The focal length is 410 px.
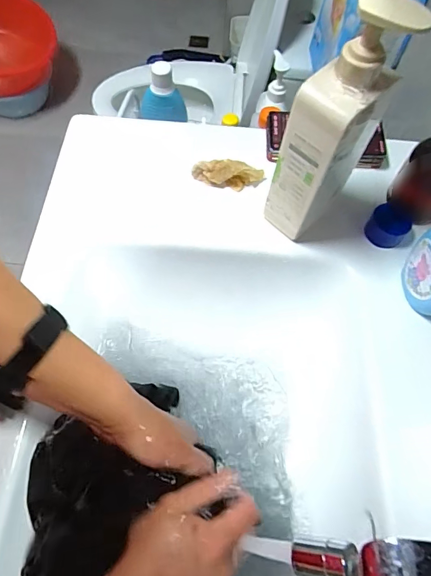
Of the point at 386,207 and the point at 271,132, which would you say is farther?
the point at 271,132

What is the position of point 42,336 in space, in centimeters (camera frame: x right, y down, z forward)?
(-13.4, 3.7, 31.3)

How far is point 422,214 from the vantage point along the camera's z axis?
0.512m

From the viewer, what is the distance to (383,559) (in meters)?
0.261

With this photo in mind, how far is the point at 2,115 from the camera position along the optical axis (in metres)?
1.601

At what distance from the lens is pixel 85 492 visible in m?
0.375

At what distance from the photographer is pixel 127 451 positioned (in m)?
0.366

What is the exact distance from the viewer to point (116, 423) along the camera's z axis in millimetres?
360

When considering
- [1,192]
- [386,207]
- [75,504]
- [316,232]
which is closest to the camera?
[75,504]

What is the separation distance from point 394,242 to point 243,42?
100.7 cm

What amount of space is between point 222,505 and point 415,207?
398 millimetres

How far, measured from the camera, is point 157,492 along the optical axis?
1.181ft

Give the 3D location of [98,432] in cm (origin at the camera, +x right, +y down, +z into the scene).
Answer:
(-10.6, 13.0, 37.4)

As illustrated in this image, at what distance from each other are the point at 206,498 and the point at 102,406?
4.58 inches

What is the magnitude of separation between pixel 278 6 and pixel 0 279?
1.049 metres

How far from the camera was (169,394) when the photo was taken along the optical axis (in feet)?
1.639

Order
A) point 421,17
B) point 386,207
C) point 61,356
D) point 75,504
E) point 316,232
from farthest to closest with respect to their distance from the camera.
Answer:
1. point 316,232
2. point 386,207
3. point 75,504
4. point 61,356
5. point 421,17

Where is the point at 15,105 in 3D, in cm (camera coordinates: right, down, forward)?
(-78.6, -71.6, 154.7)

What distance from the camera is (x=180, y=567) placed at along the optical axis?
0.323 metres

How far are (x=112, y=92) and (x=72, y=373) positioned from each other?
114.0 cm

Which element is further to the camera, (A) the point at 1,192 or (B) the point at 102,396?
(A) the point at 1,192

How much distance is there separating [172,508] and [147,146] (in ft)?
1.456
